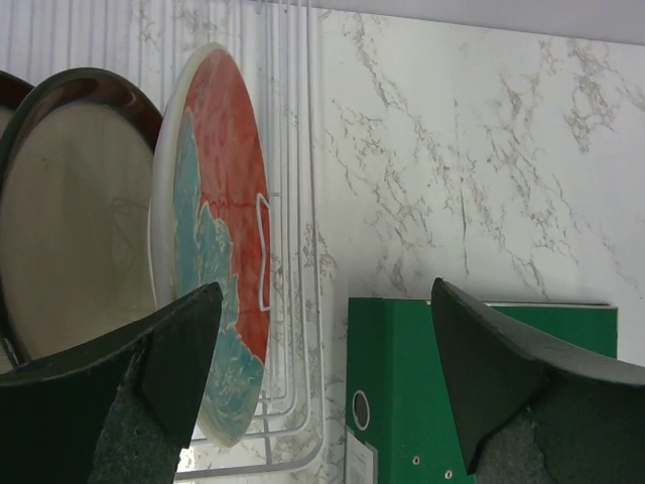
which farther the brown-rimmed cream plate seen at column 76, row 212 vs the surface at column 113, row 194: the surface at column 113, row 194
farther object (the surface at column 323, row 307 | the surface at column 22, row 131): the surface at column 323, row 307
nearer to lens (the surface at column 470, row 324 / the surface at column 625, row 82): the surface at column 470, row 324
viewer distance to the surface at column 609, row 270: 42 cm
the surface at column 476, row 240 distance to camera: 40 cm
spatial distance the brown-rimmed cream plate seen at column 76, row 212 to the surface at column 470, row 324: 20 cm
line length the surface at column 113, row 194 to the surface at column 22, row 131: 9 cm
